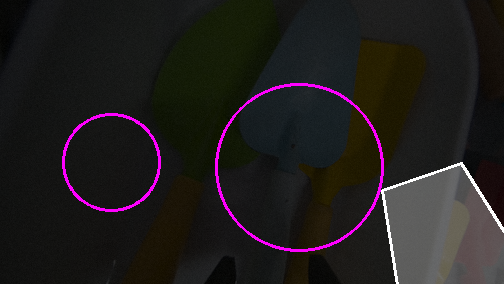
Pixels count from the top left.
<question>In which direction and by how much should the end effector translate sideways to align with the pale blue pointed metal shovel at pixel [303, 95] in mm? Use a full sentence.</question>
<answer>To line the gripper up with the pale blue pointed metal shovel at pixel [303, 95], it needs to move 20mm right.</answer>
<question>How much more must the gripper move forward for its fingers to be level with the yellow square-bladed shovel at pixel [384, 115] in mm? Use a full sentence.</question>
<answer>Only counting the approach direction, the yellow square-bladed shovel at pixel [384, 115] is forward of the fingertip plane by 56mm.</answer>
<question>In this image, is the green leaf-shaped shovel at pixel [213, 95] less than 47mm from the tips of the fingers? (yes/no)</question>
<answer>no</answer>
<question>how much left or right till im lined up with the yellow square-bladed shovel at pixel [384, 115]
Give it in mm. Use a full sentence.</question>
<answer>Measured sideways from the fingers, the position of the yellow square-bladed shovel at pixel [384, 115] is 73mm right.</answer>
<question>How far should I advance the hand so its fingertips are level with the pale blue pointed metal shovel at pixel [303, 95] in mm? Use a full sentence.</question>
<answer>The pale blue pointed metal shovel at pixel [303, 95] lies ahead of the gripper tips, along the gripper axis, by 53mm.</answer>
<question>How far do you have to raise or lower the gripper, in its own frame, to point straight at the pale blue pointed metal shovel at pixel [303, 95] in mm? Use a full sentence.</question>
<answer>On the wrist cam picture, the pale blue pointed metal shovel at pixel [303, 95] is away from where the fingers aim, vertically, by 71mm up.</answer>
